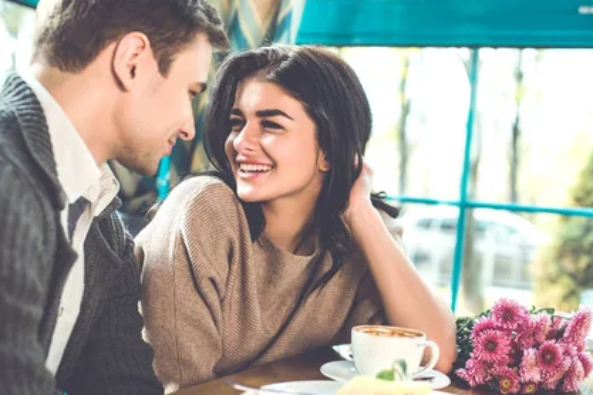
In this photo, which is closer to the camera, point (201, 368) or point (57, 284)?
point (57, 284)

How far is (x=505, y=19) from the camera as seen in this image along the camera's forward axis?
88.4 inches

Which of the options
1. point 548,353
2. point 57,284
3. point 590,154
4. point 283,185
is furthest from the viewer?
point 590,154

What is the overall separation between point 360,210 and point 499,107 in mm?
928

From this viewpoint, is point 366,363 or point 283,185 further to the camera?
point 283,185

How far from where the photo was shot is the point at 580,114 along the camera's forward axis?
7.36ft

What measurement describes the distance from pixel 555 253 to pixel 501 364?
1.19 metres

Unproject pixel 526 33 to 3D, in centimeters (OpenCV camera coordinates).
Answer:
(70, -50, 224)

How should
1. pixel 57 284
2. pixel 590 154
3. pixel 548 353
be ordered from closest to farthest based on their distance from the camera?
pixel 57 284 → pixel 548 353 → pixel 590 154

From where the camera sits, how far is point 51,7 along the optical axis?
3.92 ft

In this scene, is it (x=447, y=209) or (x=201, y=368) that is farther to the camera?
(x=447, y=209)

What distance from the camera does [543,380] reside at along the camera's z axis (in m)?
1.18

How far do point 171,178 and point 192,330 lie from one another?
959 millimetres

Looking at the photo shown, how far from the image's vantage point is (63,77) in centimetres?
114

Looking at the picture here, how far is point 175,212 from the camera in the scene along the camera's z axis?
150 centimetres

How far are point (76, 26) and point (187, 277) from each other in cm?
51

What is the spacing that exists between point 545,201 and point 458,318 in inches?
33.9

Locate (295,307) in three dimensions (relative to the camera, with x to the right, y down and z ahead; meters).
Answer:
(0.00, 0.23, 1.57)

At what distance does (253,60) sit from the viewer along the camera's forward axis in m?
1.67

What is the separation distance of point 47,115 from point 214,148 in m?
0.68

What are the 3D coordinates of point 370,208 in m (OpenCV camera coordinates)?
(0.16, 0.02, 1.63)

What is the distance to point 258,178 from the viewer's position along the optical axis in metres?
1.55

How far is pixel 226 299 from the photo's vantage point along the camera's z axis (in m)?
1.49
